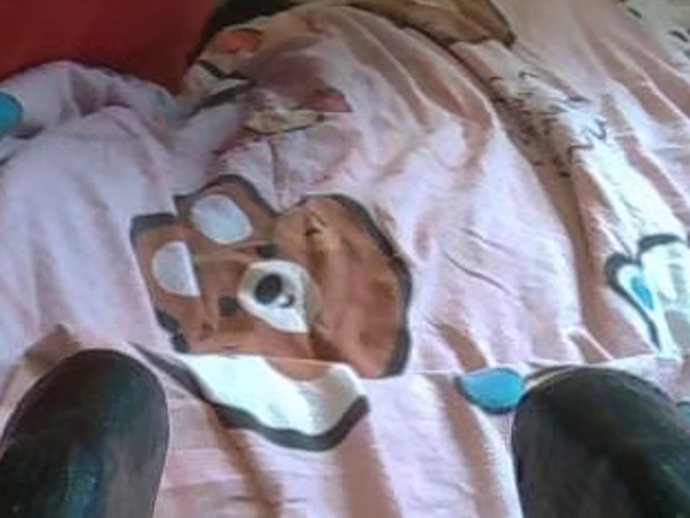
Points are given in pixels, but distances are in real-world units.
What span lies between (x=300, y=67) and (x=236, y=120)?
9.0cm

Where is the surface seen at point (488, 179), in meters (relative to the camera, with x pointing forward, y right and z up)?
(0.676, 0.105, 0.057)

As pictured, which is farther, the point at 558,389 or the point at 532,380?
the point at 532,380

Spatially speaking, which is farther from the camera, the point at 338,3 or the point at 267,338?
the point at 338,3

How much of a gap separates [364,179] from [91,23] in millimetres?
214

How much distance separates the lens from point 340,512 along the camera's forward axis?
0.365 m

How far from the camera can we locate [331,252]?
56.5cm

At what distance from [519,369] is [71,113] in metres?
0.346

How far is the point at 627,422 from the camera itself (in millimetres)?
83

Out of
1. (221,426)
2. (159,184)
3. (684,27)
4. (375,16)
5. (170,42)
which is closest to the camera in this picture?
(221,426)

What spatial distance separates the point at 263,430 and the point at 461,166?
354 mm

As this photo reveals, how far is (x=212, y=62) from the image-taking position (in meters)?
0.889

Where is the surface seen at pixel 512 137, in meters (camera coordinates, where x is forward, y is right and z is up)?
(0.740, 0.133, 0.095)

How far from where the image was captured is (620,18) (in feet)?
3.251

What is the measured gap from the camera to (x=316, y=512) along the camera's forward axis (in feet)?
1.185

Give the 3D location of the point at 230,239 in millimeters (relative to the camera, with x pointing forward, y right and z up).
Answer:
(564, -73, 12)

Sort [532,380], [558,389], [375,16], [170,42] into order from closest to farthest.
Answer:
1. [558,389]
2. [532,380]
3. [170,42]
4. [375,16]

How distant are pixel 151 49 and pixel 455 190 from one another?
0.900 feet

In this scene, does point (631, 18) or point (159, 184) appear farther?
point (631, 18)

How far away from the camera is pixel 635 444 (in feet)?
0.258

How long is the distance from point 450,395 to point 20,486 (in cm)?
40.0

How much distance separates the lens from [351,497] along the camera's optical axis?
372mm

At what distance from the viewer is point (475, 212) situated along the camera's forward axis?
0.641m
